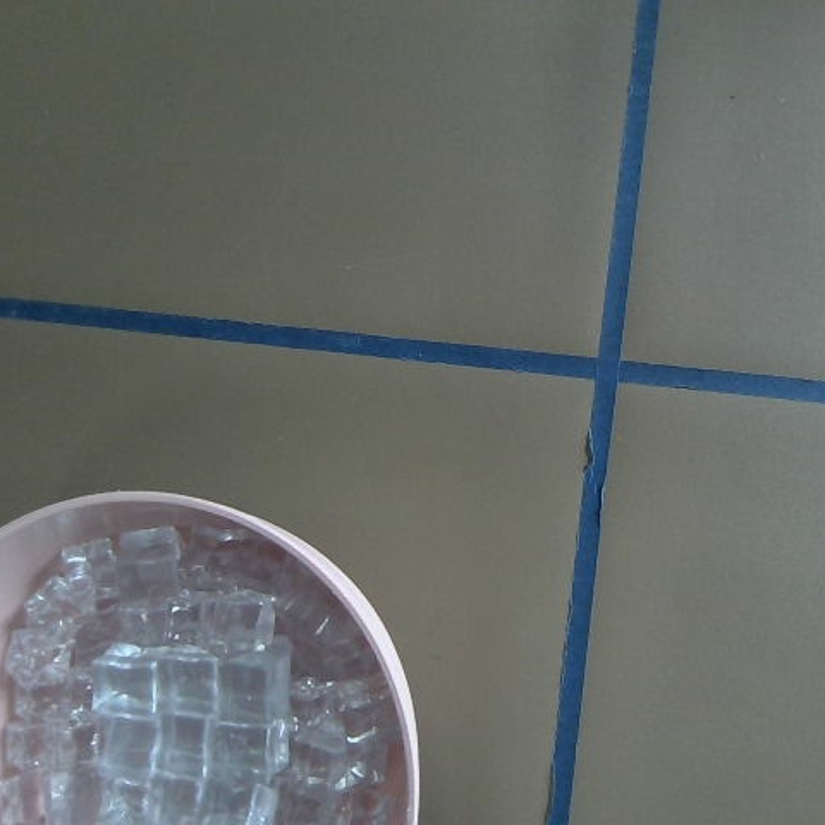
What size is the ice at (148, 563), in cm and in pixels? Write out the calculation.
Physical size ≈ 2.7 cm
Endpoints: (148, 530), (148, 597)
Apparent size = 597 - 530 = 67 px
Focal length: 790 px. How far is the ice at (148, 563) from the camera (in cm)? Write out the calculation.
Distance = focal length * physical size / apparent size = 790 * 2.7 / 67 = 31.8 cm
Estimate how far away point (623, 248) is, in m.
0.37
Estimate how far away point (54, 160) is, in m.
0.39
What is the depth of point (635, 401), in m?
0.37
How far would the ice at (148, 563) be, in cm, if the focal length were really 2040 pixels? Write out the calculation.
Distance = focal length * physical size / apparent size = 2040 * 2.7 / 67 = 82.2 cm
